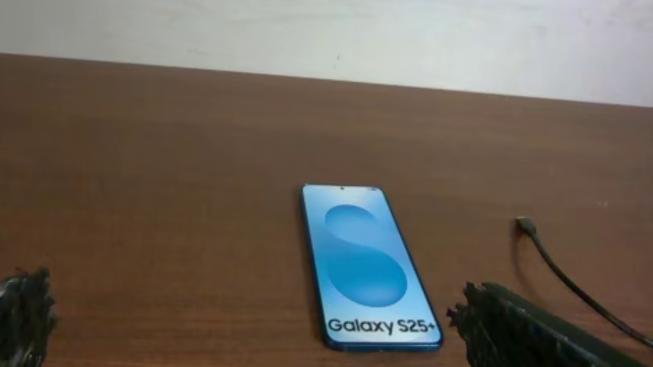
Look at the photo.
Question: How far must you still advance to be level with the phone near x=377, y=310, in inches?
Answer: 5.8 inches.

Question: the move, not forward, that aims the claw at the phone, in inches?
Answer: 2.9 inches to the right; 6.2 inches down.

